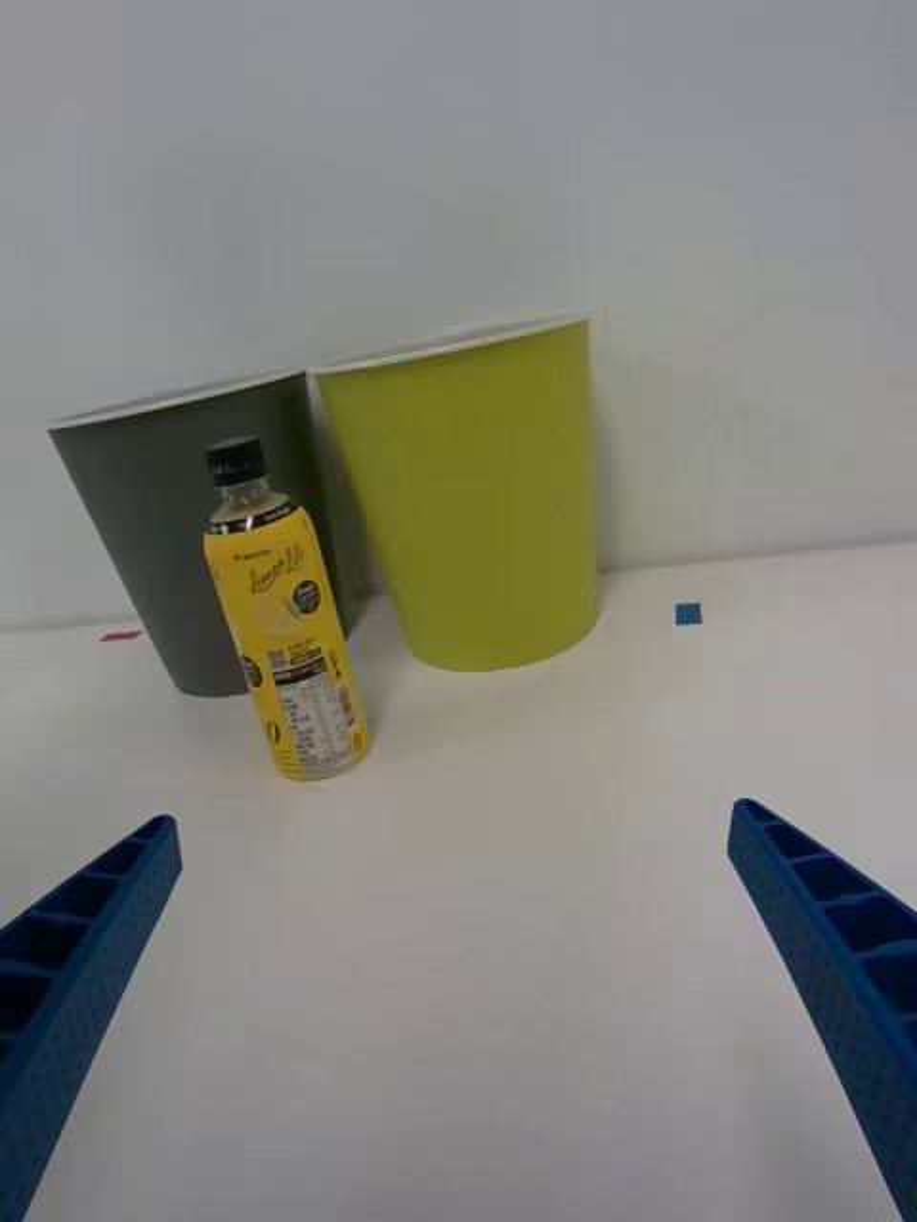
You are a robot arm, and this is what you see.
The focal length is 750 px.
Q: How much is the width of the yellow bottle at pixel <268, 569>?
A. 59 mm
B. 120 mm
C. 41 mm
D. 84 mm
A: A. 59 mm
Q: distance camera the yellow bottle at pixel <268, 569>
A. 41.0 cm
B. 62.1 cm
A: A. 41.0 cm
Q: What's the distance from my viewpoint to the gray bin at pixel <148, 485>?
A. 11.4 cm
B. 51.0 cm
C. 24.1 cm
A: B. 51.0 cm
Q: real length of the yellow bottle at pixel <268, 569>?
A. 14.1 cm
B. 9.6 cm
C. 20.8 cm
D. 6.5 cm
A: C. 20.8 cm
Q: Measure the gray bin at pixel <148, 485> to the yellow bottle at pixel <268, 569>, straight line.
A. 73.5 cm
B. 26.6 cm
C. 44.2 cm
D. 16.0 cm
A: D. 16.0 cm
